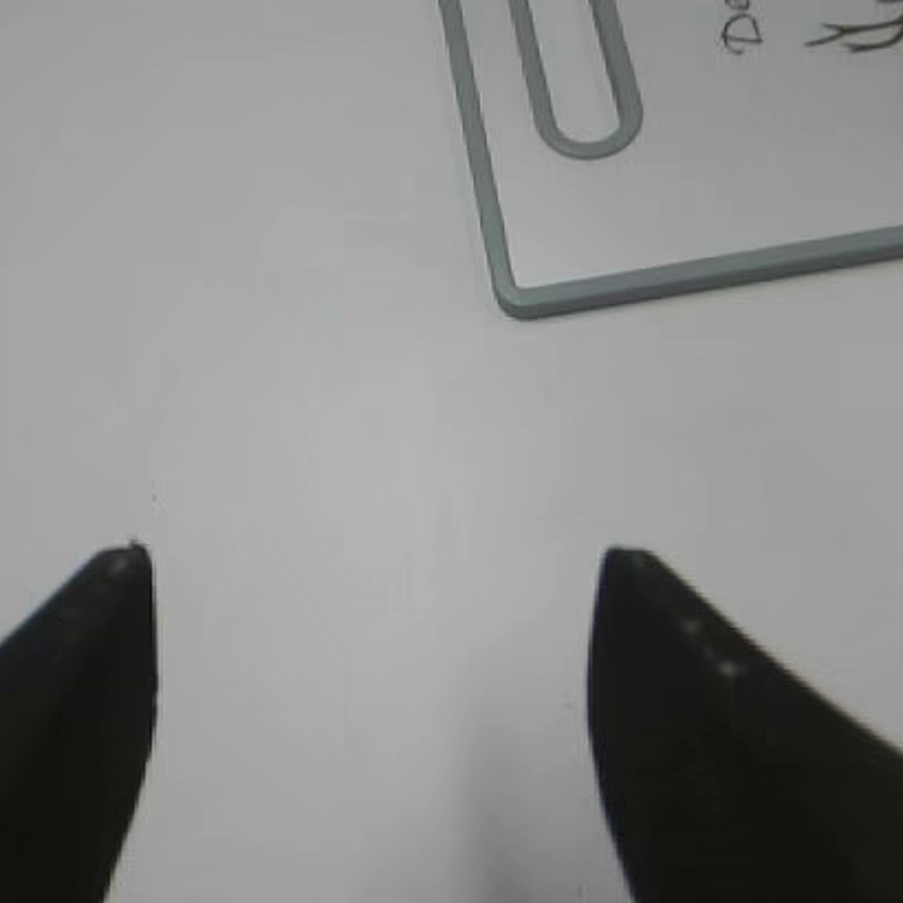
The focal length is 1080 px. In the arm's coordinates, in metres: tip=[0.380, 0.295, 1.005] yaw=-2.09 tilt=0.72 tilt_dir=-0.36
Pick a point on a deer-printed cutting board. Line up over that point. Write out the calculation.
Deer-printed cutting board: pixel (791, 5)
Going straight down, the gripper lands at: (459, 700)
Offset right in the picture ≈ 0.133 m
Offset up in the picture ≈ 0.252 m
Picture right, in the arm's axes = (cos(yaw), sin(yaw)) = (cos(-2.09), sin(-2.09)) = (-0.496, -0.868)
Picture up, in the arm's axes = (-sin(yaw), cos(yaw)) = (0.868, -0.496)
Move = offset right · picture right + offset up · picture up = 0.133 · (-0.496, -0.868) + 0.252 · (0.868, -0.496) = (0.153, -0.240) m
New position = tip + move = (0.380, 0.295) + (0.153, -0.240) = (0.533, 0.055) m
Distance to move = √(0.153² + (-0.240)²) = 0.285 m
Already lined up (within 0.02 m)? 0.285 ≥ 0.02, so no
